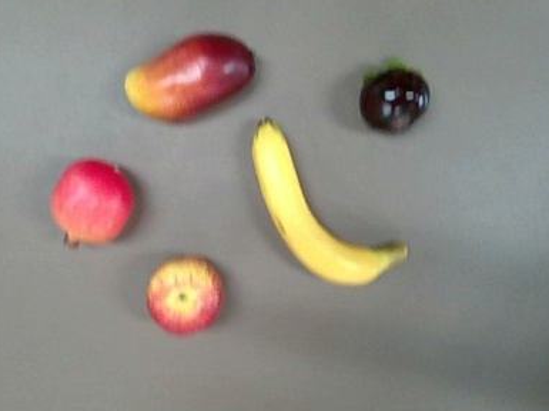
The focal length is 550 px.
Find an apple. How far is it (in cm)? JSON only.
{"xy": [186, 290], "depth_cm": 50.8}
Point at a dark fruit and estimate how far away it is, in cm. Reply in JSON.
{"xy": [394, 97], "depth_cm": 48.7}
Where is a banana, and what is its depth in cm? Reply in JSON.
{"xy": [334, 260], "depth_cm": 52.5}
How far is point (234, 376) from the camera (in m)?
0.584
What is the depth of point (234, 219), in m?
0.562
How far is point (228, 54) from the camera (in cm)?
49.5
